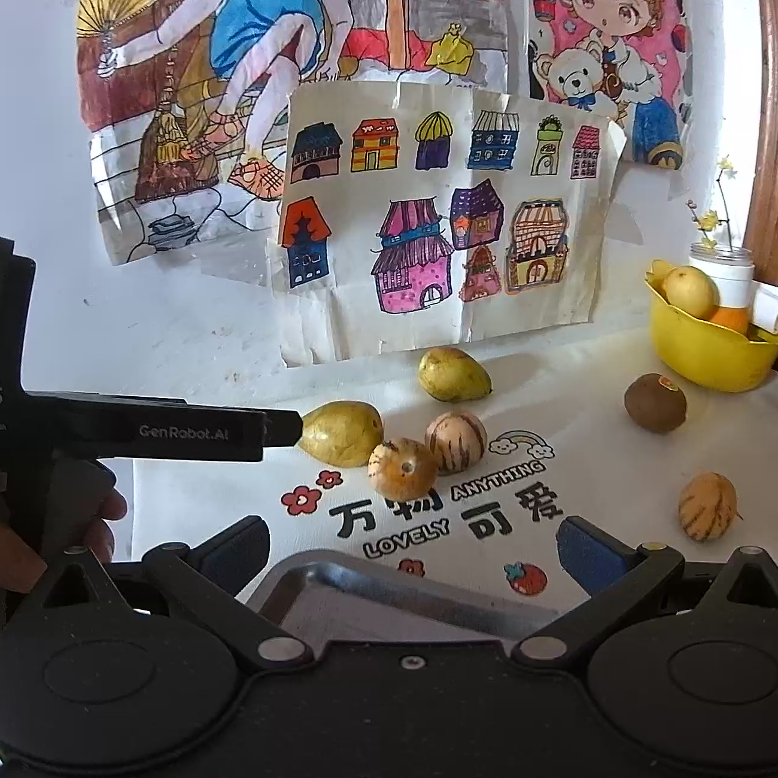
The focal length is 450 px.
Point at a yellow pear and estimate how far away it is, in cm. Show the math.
Position in the image: (342, 434)
Opposite edges: (336, 466), (348, 400)
Size in pixels = √((348 - 336)² + (466 - 400)²) = 67 px
Actual size ≈ 5.3 cm
Distance = focal length · actual size / size in pixels = 450 · 5.3 / 67 = 35.6 cm
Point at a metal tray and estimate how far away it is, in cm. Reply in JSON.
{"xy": [348, 592], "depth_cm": 27.5}
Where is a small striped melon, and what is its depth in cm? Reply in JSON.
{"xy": [707, 505], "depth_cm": 27.5}
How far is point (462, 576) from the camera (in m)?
0.290
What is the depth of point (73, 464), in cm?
15.3
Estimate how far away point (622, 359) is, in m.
0.502
